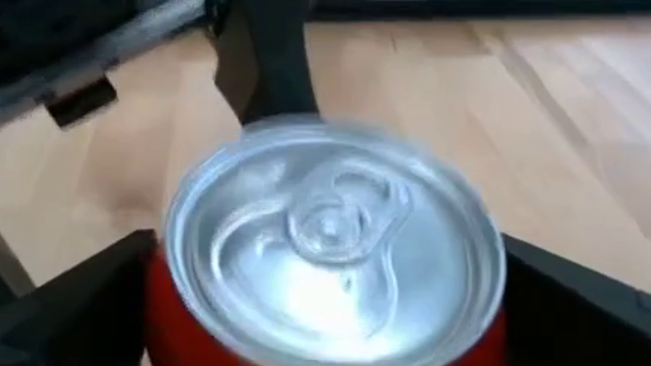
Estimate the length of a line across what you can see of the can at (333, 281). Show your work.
Physical span ≈ 6.0 cm
Edges: (147, 281), (504, 281)
Apparent span = 504 - 147 = 357 px
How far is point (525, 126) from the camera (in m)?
0.301
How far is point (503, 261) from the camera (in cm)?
8.2
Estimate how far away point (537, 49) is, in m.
0.373
